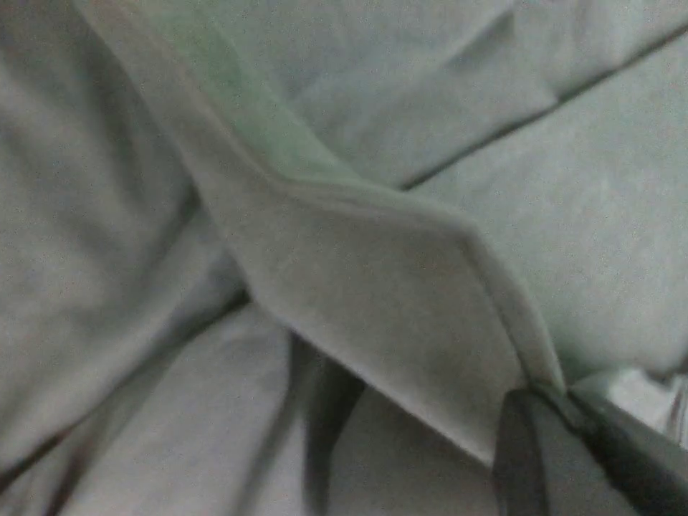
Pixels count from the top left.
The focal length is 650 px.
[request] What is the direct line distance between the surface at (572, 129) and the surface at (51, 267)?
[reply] Somewhere around 19.7 centimetres.
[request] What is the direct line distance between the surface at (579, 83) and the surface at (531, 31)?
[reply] Somewhere around 2.8 centimetres.
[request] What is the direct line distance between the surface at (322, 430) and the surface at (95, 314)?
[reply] Somewhere around 8.7 centimetres.
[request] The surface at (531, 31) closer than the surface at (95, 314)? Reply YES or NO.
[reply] NO
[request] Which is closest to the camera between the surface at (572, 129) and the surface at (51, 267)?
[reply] The surface at (51, 267) is nearer the lens.
